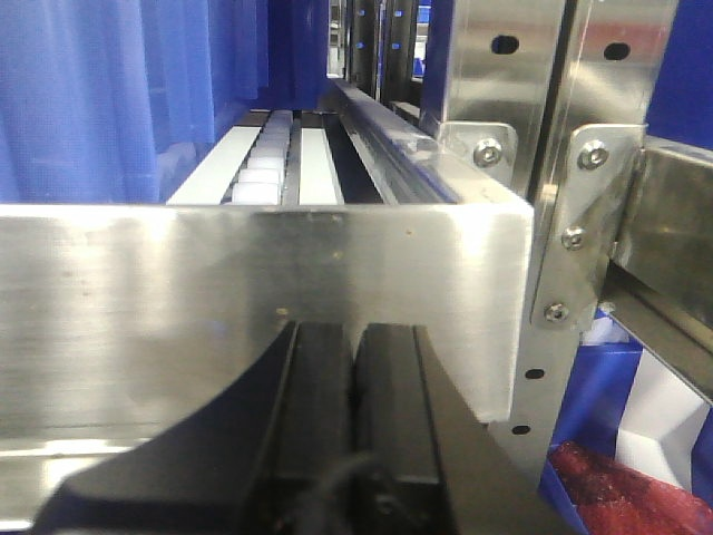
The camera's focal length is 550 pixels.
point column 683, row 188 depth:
10.5 inches
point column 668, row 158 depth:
10.7 inches
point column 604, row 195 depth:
11.7 inches
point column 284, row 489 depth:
2.7 inches
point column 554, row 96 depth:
10.7 inches
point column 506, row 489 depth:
2.6 inches
